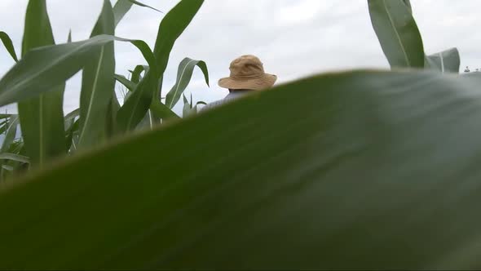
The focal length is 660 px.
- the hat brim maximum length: 0.32 m
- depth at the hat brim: 3.64 m
